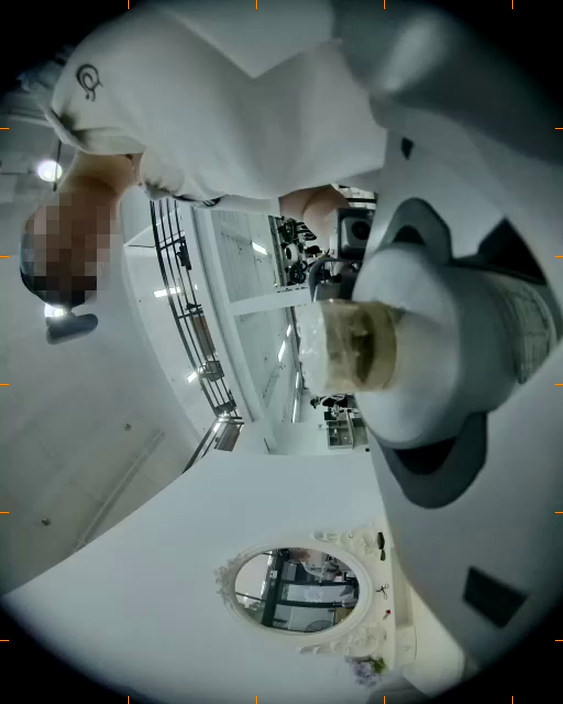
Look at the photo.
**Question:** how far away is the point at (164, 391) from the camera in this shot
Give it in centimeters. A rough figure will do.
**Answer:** 355 cm

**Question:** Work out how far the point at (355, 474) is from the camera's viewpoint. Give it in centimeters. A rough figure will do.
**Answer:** 81 cm

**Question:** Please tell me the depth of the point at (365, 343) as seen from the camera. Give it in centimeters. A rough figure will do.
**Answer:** 7 cm

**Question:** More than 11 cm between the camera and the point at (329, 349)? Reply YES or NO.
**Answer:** NO

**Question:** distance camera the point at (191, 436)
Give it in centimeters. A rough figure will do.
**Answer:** 403 cm

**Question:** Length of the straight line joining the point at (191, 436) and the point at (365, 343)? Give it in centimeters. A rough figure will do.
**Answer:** 530 cm

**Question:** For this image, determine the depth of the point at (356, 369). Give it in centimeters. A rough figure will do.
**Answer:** 7 cm

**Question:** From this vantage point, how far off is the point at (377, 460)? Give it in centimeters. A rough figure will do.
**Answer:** 7 cm

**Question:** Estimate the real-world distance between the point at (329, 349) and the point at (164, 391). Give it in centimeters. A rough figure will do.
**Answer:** 465 cm

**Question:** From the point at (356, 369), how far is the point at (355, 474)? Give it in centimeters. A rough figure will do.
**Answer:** 112 cm

